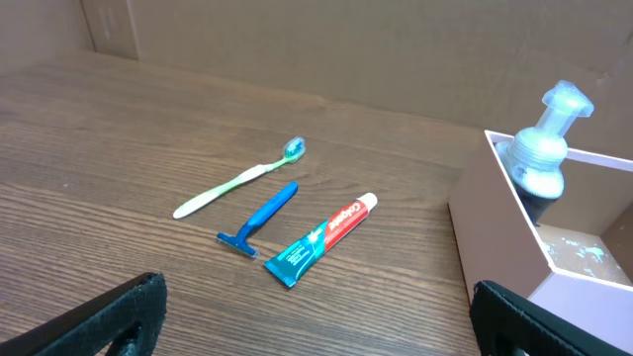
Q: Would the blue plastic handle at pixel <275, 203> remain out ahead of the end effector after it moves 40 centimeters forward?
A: no
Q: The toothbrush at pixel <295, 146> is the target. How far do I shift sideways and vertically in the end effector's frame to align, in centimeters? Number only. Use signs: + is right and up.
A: -2.9, -7.4
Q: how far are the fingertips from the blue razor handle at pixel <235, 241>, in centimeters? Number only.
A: 21.2
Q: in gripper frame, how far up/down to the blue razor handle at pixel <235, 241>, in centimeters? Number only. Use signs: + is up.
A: -10.8
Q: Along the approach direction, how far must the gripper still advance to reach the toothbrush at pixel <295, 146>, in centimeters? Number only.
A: 32.2
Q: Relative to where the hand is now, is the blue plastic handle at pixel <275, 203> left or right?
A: left
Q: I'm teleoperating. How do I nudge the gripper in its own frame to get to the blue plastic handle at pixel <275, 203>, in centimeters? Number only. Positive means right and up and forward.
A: -4.3, -9.7, 21.8
